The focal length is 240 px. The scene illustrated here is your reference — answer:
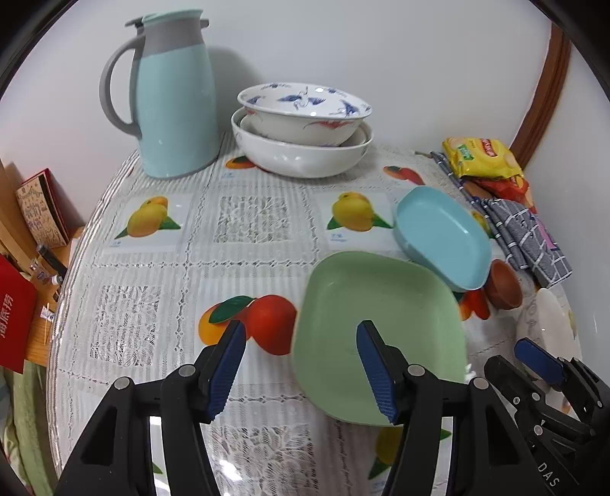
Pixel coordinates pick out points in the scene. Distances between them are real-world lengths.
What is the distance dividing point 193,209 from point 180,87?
15.6cm

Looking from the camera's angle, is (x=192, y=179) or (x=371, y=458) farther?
(x=192, y=179)

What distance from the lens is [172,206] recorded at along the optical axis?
24.6cm

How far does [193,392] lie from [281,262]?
0.535 feet

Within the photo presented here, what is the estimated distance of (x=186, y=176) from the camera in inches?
11.12

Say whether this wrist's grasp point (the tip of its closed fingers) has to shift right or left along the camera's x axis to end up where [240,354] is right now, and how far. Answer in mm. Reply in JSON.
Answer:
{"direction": "left", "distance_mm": 28}

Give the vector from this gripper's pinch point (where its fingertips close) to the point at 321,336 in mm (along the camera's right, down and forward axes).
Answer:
(17, 21, 48)

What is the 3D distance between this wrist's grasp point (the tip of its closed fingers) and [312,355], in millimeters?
50

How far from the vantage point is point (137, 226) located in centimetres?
22.3

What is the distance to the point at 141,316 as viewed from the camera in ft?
0.56

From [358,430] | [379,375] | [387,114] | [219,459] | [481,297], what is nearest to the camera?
[379,375]

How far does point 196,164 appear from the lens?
283 mm

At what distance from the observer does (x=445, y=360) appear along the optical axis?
0.530ft

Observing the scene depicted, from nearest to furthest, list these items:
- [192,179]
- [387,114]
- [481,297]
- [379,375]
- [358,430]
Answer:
[379,375] → [358,430] → [481,297] → [192,179] → [387,114]

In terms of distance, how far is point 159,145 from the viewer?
23.5 centimetres

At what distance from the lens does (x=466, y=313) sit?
0.21 metres

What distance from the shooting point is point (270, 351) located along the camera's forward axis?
0.571 feet

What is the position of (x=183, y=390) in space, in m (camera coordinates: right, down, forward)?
(-0.039, 0.041, 0.062)

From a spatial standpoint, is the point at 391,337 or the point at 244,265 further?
the point at 244,265

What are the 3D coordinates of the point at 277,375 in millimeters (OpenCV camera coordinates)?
(-18, 84, 165)

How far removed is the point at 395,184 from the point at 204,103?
297mm

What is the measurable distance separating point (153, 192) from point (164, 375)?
0.23 meters

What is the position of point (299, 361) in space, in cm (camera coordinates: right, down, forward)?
(-0.1, 6.7, 15.5)

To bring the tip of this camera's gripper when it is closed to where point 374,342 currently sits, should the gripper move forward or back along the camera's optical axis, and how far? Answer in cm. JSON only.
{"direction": "back", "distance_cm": 3.7}

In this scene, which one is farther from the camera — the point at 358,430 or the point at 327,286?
the point at 327,286

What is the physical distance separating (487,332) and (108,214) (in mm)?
498
